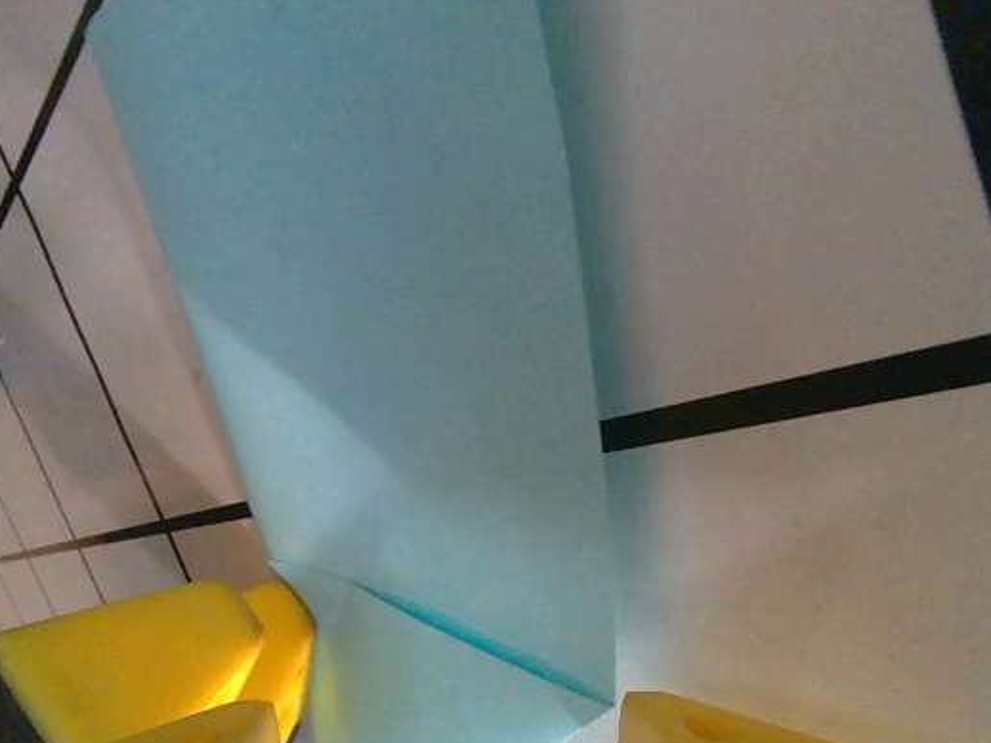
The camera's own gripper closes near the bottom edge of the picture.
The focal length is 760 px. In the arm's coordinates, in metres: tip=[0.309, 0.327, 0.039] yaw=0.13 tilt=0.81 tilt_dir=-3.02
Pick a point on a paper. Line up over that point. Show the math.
Paper: pixel (346, 153)
Where the gripper would land: (568, 644)
Gap right in the image: about -0.041 m
Gap up in the image: about 0.064 m
Image right, in the arm's axes = (cos(yaw), sin(yaw)) = (cos(0.13), sin(0.13)) = (0.992, 0.130)
Image up, in the arm's axes = (-sin(yaw), cos(yaw)) = (-0.130, 0.992)
Move = gap right * image right + gap up * image up = -0.041 * (0.992, 0.130) + 0.064 * (-0.130, 0.992) = (-0.049, 0.058) m
Target = tip + move = (0.309, 0.327) + (-0.049, 0.058) = (0.260, 0.385) m
Length of the move = sqrt((-0.049)^2 + 0.058^2) = 0.076 m
Lined up to begin with (within 0.02 m)? 0.076 >= 0.02, so no
